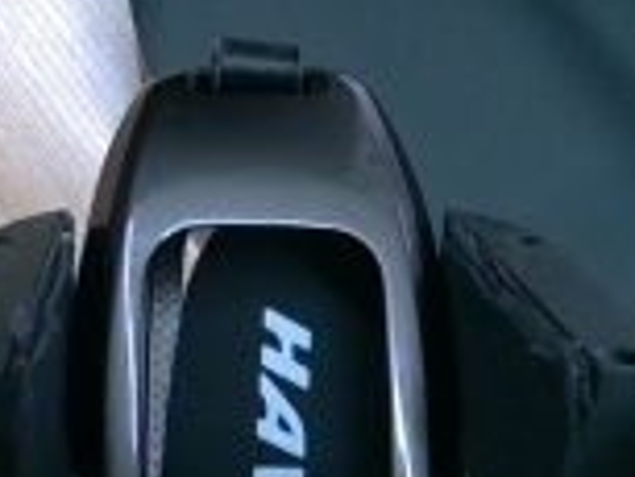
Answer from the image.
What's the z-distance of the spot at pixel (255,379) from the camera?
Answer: Roughly 0.082 metres from the viewpoint.
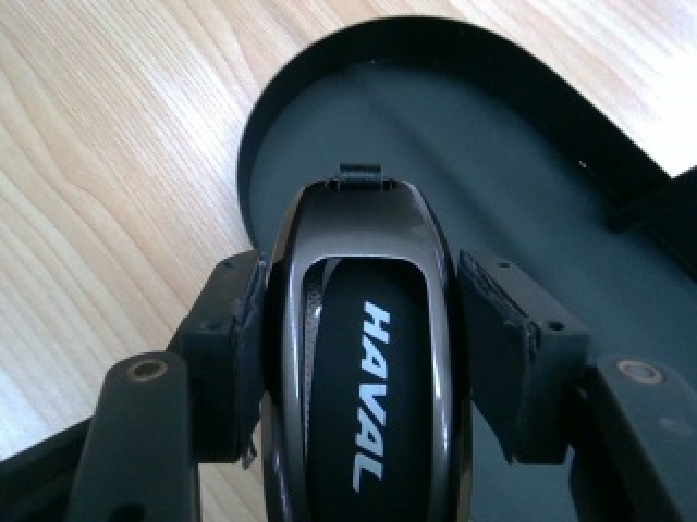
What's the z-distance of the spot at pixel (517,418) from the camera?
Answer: Roughly 0.072 metres from the viewpoint.
